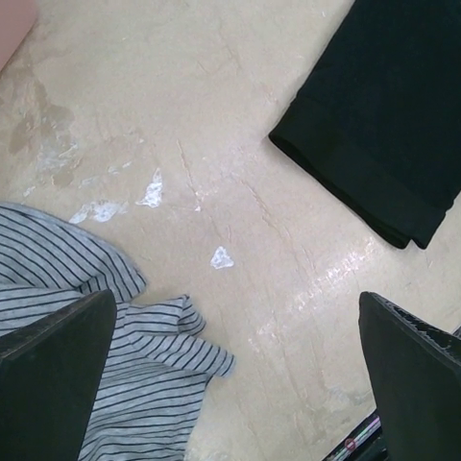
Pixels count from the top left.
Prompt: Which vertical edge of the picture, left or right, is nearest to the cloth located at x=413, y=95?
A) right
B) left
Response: A)

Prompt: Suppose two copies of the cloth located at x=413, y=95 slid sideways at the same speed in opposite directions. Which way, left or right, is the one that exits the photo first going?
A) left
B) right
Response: B)

